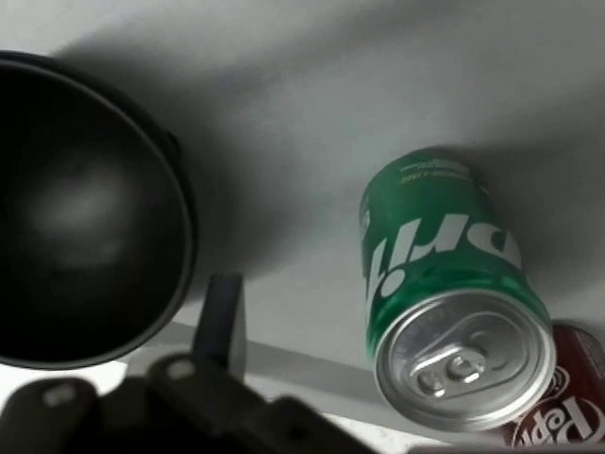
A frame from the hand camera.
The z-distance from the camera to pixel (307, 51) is 27.0cm.
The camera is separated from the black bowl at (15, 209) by 28.3cm.
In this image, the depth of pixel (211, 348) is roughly 12.4cm.
